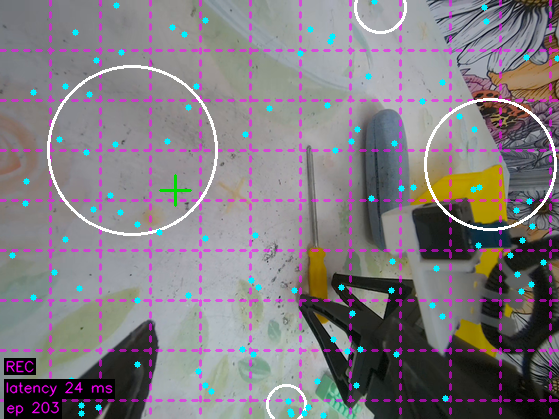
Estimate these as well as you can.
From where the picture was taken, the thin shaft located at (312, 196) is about 24.1 cm away.
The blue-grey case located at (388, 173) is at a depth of 27.1 cm.
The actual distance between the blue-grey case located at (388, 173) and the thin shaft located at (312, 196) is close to 9.8 cm.
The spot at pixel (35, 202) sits 12.6 cm from the camera.
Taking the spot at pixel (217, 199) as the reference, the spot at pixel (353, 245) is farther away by 9.7 cm.
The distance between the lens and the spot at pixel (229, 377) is 19.6 cm.
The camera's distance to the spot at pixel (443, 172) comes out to 43.5 cm.
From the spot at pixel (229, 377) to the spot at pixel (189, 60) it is 23.6 cm.
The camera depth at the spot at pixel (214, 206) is 18.5 cm.
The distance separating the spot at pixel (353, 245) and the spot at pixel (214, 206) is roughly 17.5 cm.
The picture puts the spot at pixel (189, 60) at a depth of 17.2 cm.
